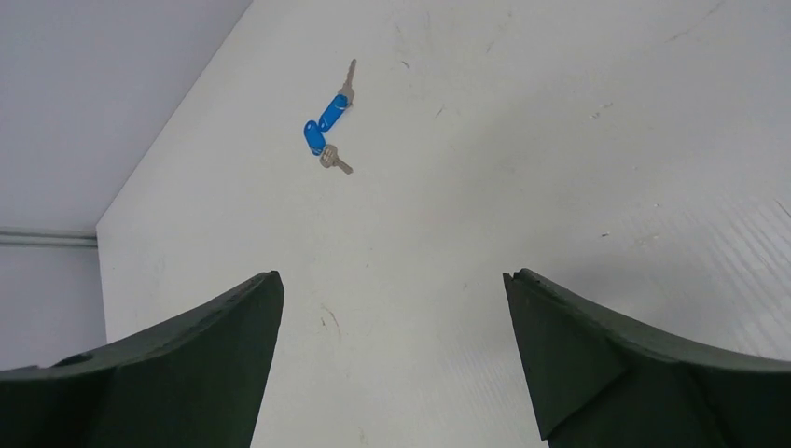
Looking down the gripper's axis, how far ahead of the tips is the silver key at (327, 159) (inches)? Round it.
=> 10 in.
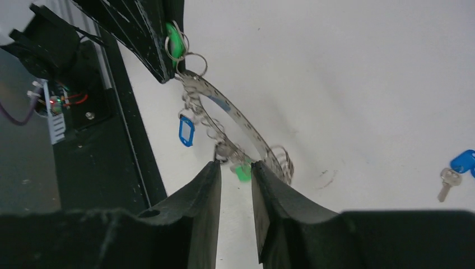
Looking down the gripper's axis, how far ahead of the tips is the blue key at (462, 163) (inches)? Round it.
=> 4 in.
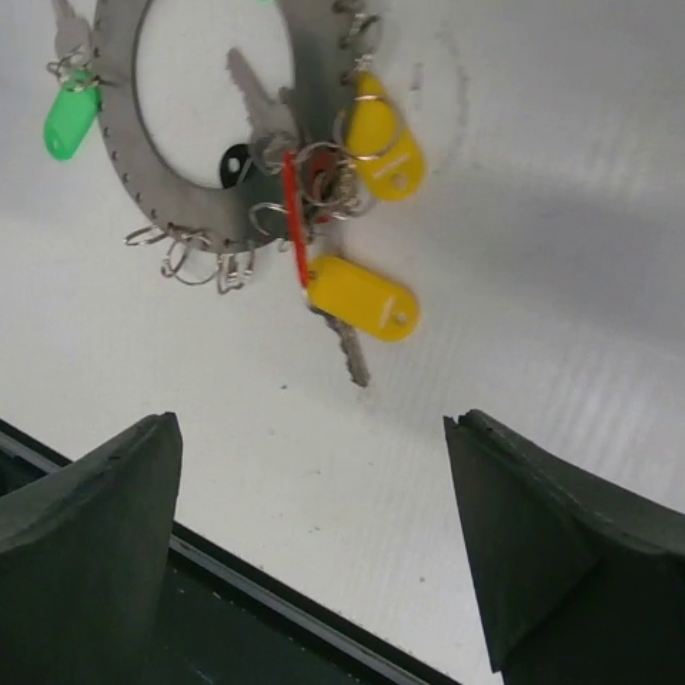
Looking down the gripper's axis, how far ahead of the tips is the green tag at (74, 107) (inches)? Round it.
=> 8 in.
